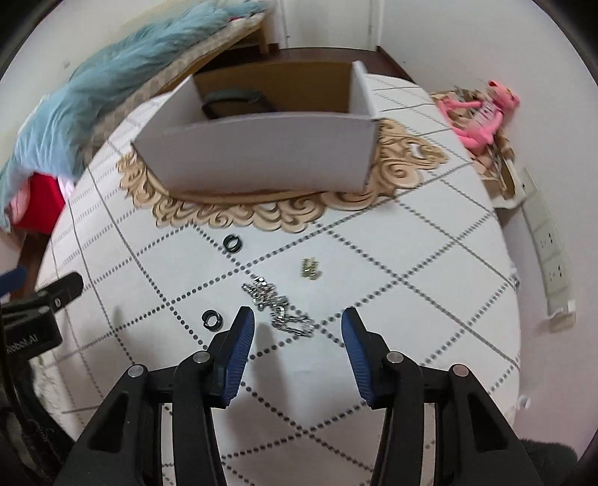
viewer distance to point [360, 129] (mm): 120
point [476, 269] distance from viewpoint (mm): 142
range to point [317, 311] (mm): 141
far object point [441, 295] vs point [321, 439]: point [441, 295]
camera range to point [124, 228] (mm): 183
